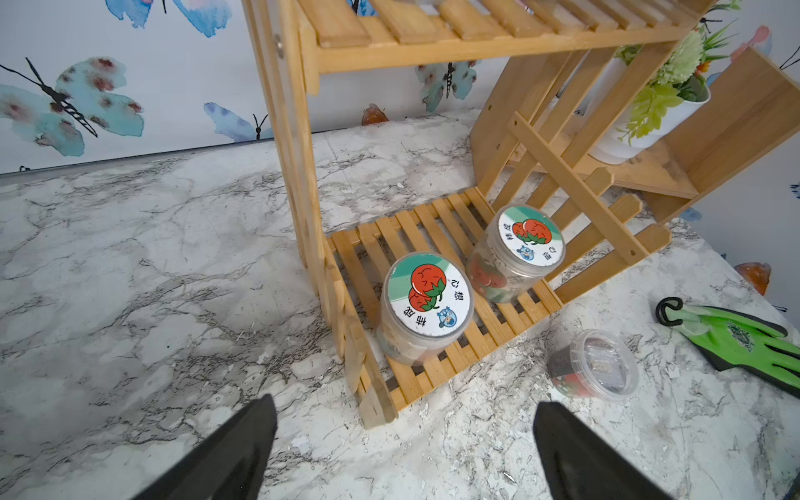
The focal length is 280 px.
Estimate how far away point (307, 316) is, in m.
0.324
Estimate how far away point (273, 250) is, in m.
0.355
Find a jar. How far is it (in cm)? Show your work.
Location: (426, 296)
Endpoints: (381, 303), (472, 315)
Apparent size = sqrt((472 - 381)**2 + (315 - 303)**2) = 92 px
Real size ~ 8.0 cm
Depth = focal length * real size / apparent size = 280 * 8.0 / 92 = 24.3 cm
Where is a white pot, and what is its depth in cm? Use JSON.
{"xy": [612, 150], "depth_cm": 42.0}
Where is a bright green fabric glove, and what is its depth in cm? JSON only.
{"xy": [734, 339], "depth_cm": 41.4}
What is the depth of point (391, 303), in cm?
23.6
